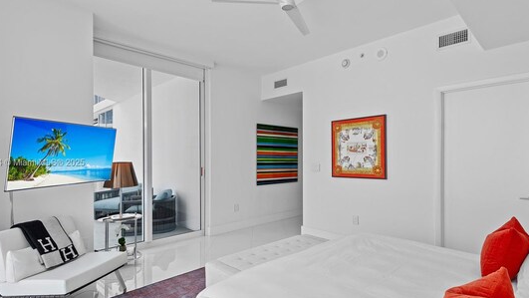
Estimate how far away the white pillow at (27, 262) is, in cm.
231.6
